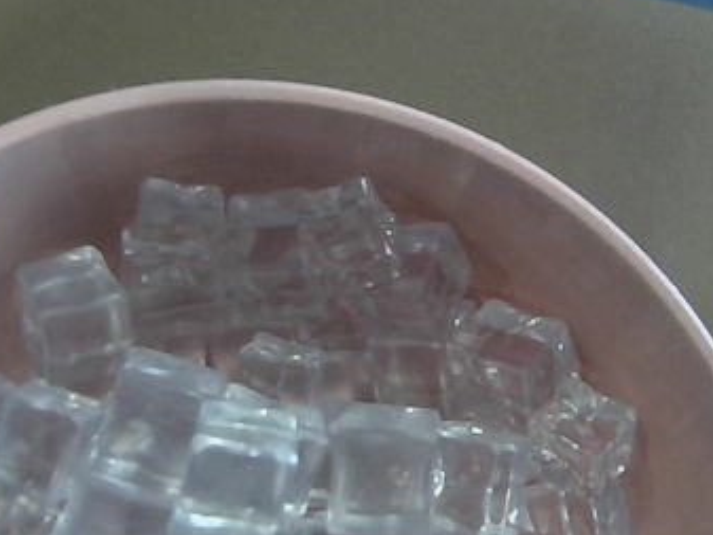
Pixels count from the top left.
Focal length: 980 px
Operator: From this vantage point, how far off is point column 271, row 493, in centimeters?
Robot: Roughly 20.6 centimeters.
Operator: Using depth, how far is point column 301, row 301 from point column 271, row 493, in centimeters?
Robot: 4.5 centimeters
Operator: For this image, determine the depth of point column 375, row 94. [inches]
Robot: Its depth is about 10.4 inches.
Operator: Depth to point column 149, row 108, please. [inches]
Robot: Around 6.6 inches.
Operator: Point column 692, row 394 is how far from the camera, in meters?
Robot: Looks like 0.184 meters.
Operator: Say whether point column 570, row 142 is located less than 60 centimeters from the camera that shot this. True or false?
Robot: True
